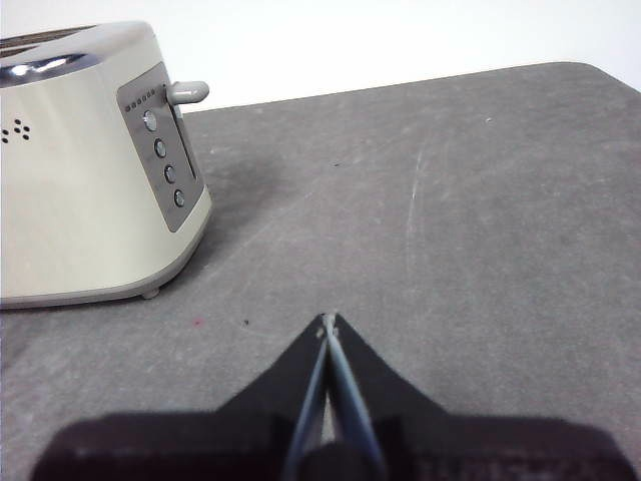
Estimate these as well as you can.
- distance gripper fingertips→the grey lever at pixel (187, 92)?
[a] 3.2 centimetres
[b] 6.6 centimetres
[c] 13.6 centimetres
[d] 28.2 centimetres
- [d] 28.2 centimetres
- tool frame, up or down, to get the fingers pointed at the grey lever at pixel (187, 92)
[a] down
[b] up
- [b] up
